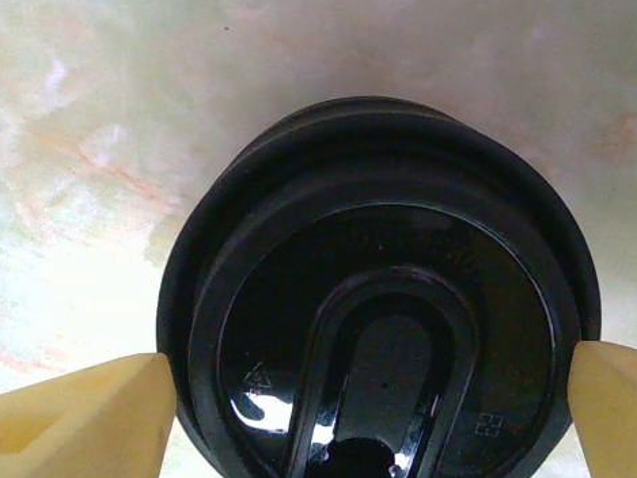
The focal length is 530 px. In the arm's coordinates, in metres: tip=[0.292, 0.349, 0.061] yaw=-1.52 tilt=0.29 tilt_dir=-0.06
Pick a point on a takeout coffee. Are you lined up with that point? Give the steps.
Takeout coffee: at (378, 247)
Where the gripper would land: (371, 373)
Offset right in the image ≈ 0.002 m
Offset up in the image ≈ 0.023 m
Image right, in the arm's axes = (cos(yaw), sin(yaw)) = (cos(-1.52), sin(-1.52)) = (0.051, -0.999)
Image up, in the arm's axes = (-sin(yaw), cos(yaw)) = (0.999, 0.051)
Move = offset right × image right + offset up × image up = 0.002 × (0.051, -0.999) + 0.023 × (0.999, 0.051) = (0.023, -0.001) m
Goal = tip + move = (0.292, 0.349) + (0.023, -0.001) = (0.315, 0.348) m
Length of the move = √(0.023² + (-0.001)²) = 0.023 m
Lined up (within 0.02 m)? 0.023 ≥ 0.02, so no
